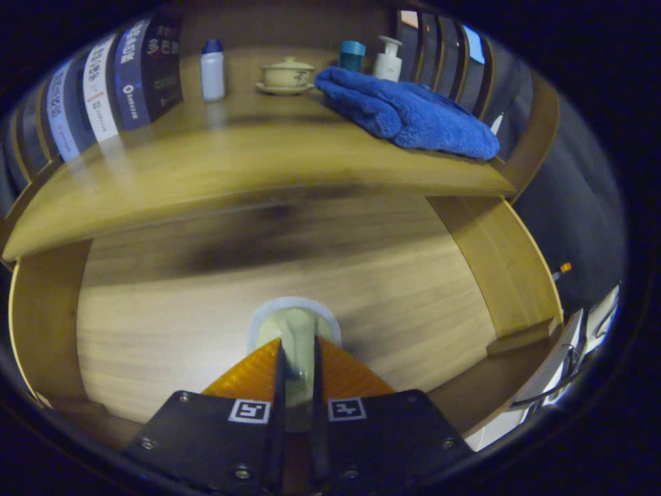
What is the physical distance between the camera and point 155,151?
0.124 m

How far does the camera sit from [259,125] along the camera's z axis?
0.158m

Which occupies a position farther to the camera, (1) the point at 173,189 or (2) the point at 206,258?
(2) the point at 206,258

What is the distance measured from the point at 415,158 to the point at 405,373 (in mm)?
213

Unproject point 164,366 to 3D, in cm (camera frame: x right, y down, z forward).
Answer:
(-14.2, 11.9, 13.1)

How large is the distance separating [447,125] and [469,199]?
0.134m

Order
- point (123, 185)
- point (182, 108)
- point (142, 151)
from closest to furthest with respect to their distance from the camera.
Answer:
1. point (123, 185)
2. point (142, 151)
3. point (182, 108)

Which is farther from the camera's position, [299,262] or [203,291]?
[299,262]

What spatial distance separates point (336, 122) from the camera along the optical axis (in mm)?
180

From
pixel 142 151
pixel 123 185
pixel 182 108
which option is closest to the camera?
pixel 123 185

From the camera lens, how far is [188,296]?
17.5 centimetres

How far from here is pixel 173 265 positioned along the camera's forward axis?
18.9 centimetres

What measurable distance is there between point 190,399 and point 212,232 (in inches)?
8.03

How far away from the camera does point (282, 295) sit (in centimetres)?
19.6

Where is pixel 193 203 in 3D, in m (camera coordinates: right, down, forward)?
(-0.068, -0.027, 0.096)

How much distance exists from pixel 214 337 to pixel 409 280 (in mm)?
202

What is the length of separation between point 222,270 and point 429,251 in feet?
0.775

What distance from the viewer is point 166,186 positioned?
10.0cm

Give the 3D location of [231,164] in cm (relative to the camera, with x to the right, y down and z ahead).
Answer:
(-5.7, -5.8, 11.7)

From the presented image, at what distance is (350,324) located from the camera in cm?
19.1

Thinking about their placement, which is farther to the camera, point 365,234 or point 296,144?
point 365,234

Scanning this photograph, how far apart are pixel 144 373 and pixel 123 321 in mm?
65

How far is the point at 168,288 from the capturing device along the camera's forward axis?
0.572ft
